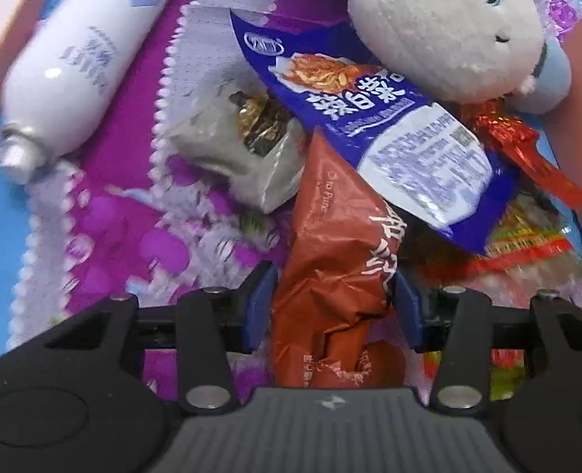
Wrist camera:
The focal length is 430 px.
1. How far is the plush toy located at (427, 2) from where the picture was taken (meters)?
0.206
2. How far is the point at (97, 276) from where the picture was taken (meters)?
0.179
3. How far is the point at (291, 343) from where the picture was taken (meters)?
0.140
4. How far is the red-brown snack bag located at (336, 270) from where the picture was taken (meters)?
0.144
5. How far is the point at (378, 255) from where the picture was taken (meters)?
0.145
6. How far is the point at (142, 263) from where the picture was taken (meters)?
0.177
